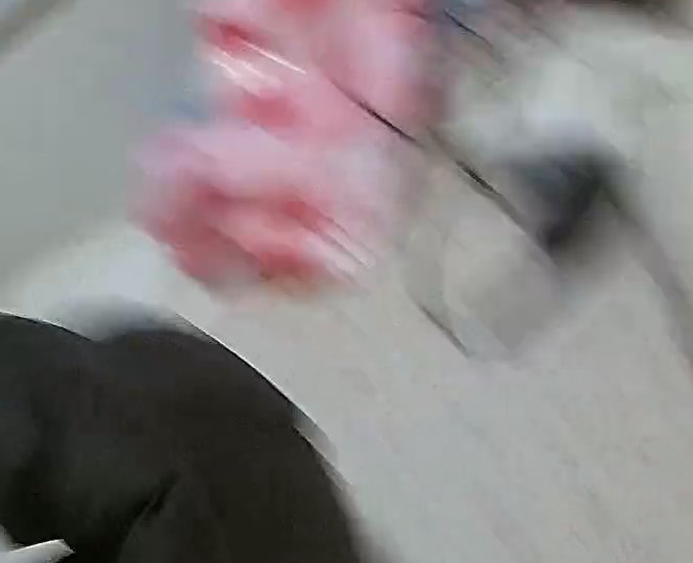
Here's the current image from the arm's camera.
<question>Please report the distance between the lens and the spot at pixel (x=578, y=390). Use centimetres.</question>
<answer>25 centimetres</answer>
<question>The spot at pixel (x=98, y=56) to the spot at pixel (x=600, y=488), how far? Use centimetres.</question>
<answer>76 centimetres</answer>
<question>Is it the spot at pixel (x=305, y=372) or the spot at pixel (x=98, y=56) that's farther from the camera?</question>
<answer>the spot at pixel (x=98, y=56)</answer>
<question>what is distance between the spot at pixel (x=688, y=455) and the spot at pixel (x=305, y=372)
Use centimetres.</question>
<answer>20 centimetres</answer>
